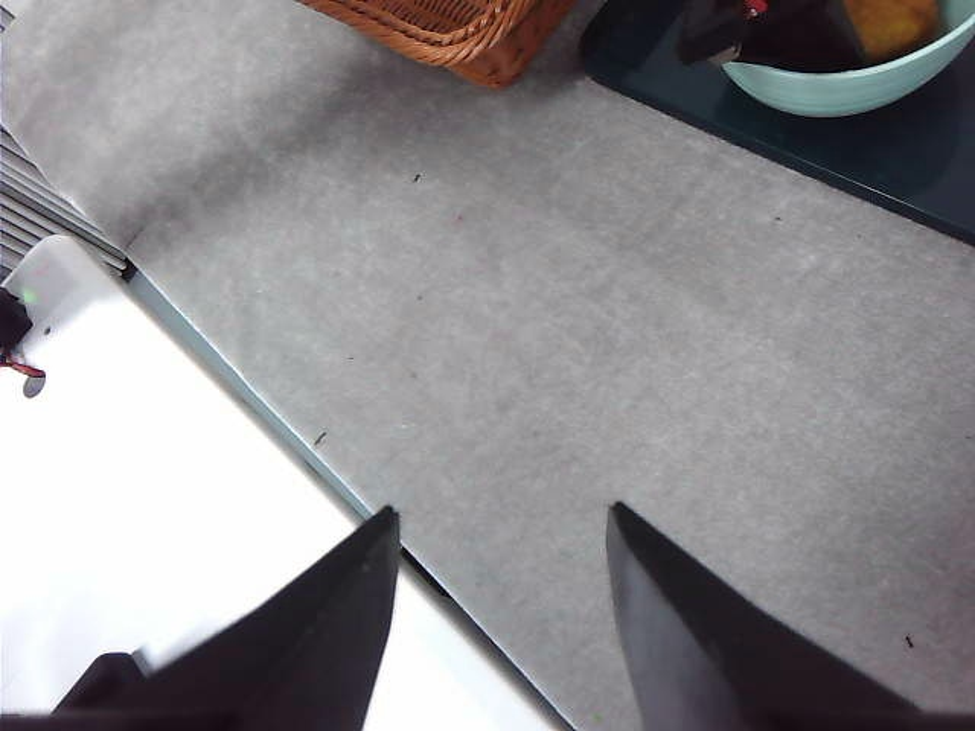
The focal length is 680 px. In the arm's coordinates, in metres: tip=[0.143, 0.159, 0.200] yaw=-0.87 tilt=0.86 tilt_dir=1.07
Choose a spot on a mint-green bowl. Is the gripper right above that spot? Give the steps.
Mint-green bowl: at (844, 92)
Spot straight below the gripper: (672, 607)
Error right in the picture ≈ 0.092 m
Error up in the picture ≈ 0.187 m
Picture right, in the arm's axes = (cos(yaw), sin(yaw)) = (cos(-0.87), sin(-0.87)) = (0.645, -0.764)
Picture up, in the arm's axes = (-sin(yaw), cos(yaw)) = (0.764, 0.645)
Move = error right × picture right + error up × picture up = 0.092 × (0.645, -0.764) + 0.187 × (0.764, 0.645) = (0.202, 0.050) m
Goal = tip + move = (0.143, 0.159) + (0.202, 0.050) = (0.345, 0.209) m
Length of the move = √(0.202² + 0.050²) = 0.208 m
Lined up (within 0.02 m)? 0.208 ≥ 0.02, so no
